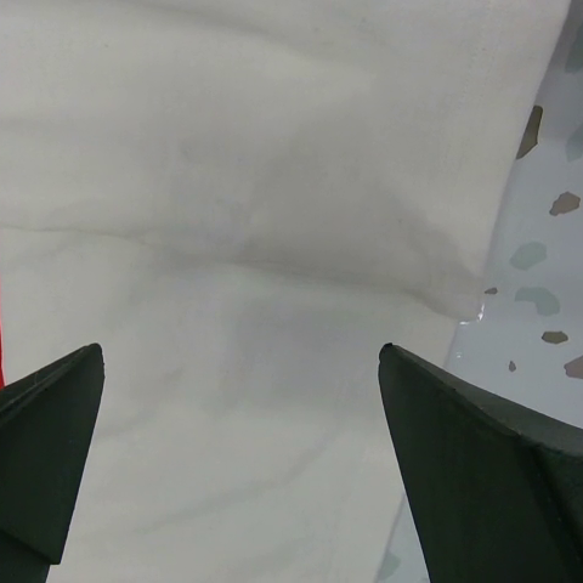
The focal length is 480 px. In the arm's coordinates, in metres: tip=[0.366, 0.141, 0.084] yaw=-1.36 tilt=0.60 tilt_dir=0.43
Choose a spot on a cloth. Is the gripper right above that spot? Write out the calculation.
Cloth: at (241, 194)
Spot straight below the gripper: (265, 293)
Offset right in the picture ≈ -0.011 m
Offset up in the picture ≈ 0.044 m
Picture right, in the arm's axes = (cos(yaw), sin(yaw)) = (cos(-1.36), sin(-1.36)) = (0.209, -0.978)
Picture up, in the arm's axes = (-sin(yaw), cos(yaw)) = (0.978, 0.209)
Move = offset right × picture right + offset up × picture up = -0.011 × (0.209, -0.978) + 0.044 × (0.978, 0.209) = (0.041, 0.020) m
Goal = tip + move = (0.366, 0.141) + (0.041, 0.020) = (0.407, 0.161) m
Length of the move = √(0.041² + 0.020²) = 0.046 m
Lined up (within 0.02 m)? 0.046 ≥ 0.02, so no
